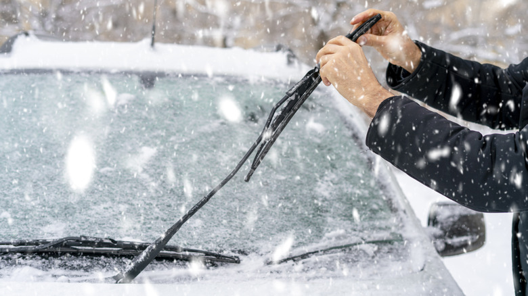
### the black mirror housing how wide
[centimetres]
20

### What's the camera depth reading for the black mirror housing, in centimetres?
202

